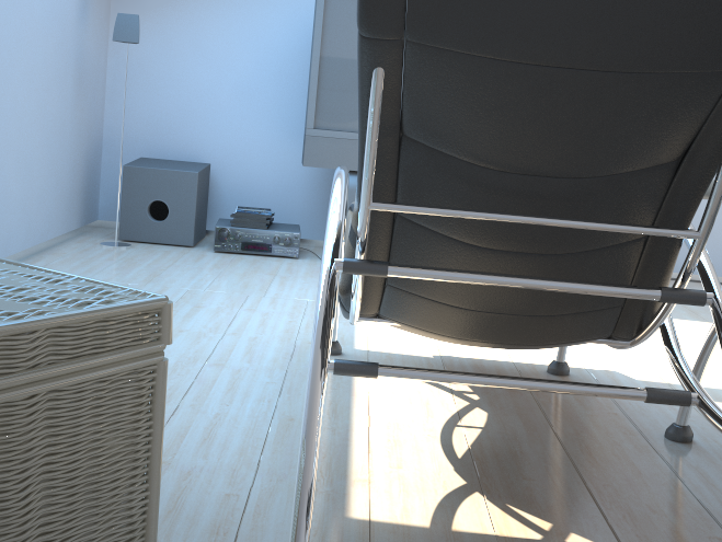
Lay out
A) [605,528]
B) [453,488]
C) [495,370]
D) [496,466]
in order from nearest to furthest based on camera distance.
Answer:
[605,528]
[453,488]
[496,466]
[495,370]

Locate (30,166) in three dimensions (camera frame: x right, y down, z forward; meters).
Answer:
(-1.50, -0.47, 4.38)

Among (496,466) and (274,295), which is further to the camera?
(274,295)

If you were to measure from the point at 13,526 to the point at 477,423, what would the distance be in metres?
1.59

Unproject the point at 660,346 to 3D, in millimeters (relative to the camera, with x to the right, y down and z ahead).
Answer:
(1171, 295, 3818)

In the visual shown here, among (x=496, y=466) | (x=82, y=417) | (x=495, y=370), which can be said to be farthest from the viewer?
(x=495, y=370)

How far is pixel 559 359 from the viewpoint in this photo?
3.22 m

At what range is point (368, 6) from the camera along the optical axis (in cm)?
157

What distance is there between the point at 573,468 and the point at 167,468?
964 millimetres

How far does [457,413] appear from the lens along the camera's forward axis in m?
2.71

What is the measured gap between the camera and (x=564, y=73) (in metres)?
1.62

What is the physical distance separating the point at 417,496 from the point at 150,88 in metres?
3.96

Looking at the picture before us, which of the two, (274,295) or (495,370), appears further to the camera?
(274,295)

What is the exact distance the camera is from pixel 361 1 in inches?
61.6

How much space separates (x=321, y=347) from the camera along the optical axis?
1744 mm

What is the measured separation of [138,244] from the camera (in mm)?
5131

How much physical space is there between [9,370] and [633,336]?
4.71 ft

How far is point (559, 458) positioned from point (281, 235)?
9.53ft

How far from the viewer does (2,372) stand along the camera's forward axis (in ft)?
3.90

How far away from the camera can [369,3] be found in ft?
5.13

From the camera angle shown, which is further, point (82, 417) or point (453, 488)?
point (453, 488)

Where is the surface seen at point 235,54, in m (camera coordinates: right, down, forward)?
(-0.72, -1.23, 5.47)

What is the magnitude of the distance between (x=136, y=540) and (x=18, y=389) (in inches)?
14.4
